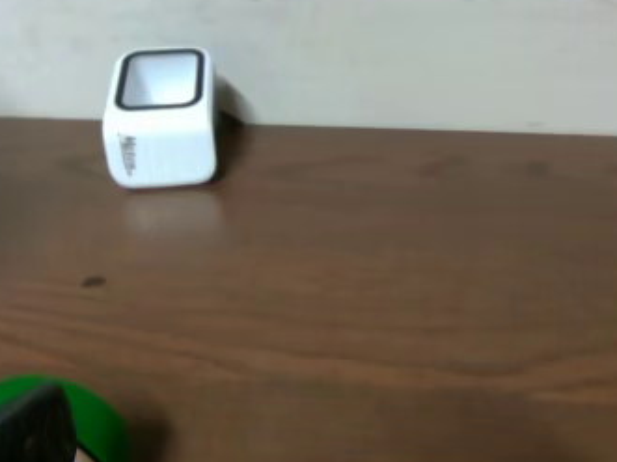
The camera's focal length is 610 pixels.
In the left-right direction, the green-lidded jar is displaced from the claw by 105 millimeters left.
To be level with the green-lidded jar, the gripper must still advance 106 millimeters.
Viewed through the wrist-mounted camera, the green-lidded jar is displaced vertically from the gripper's boresight by 108 millimeters down.
